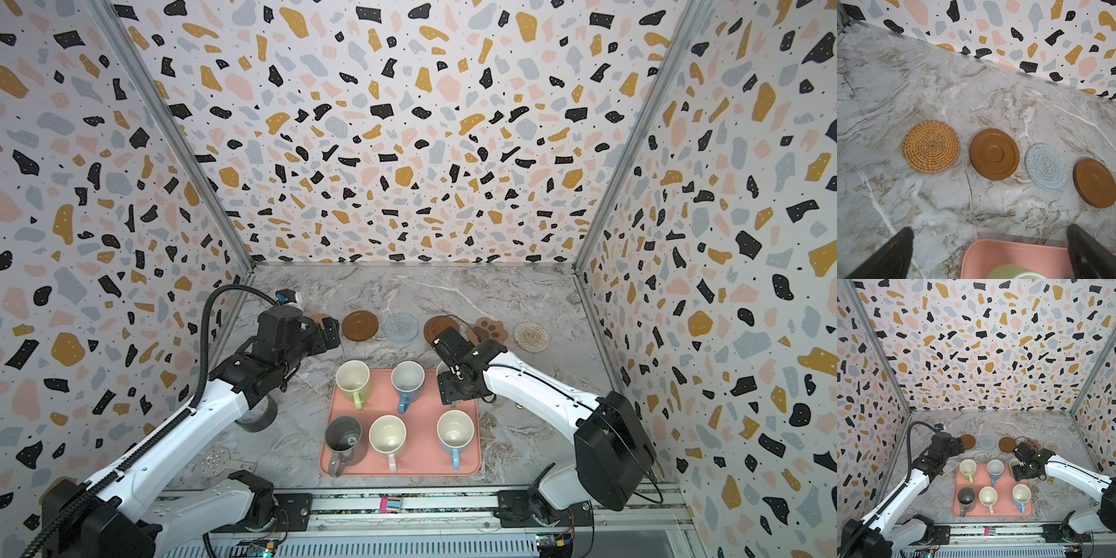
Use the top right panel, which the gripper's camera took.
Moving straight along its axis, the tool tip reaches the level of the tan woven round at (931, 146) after 22 centimetres.
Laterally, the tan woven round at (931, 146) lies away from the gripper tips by 11 centimetres left.
